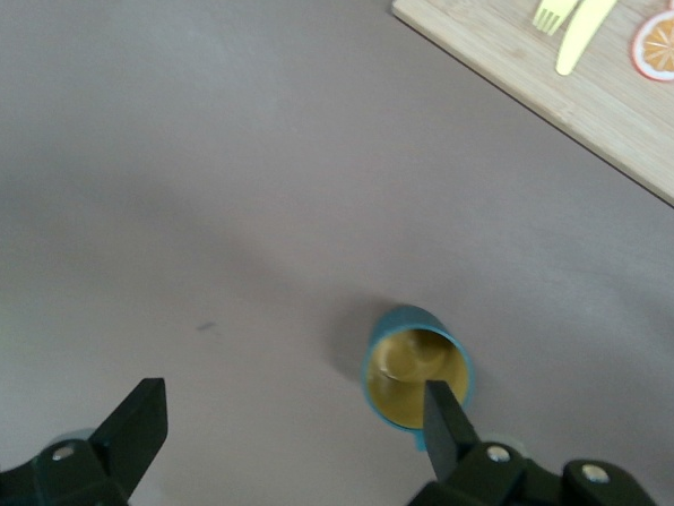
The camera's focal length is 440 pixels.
Looking at this frame, should the TCP go left to align with the cup @ column 415, row 377?
no
How far forward along the approach axis does the cup @ column 415, row 377 sit relative to the gripper's fingertips?
about 248 mm
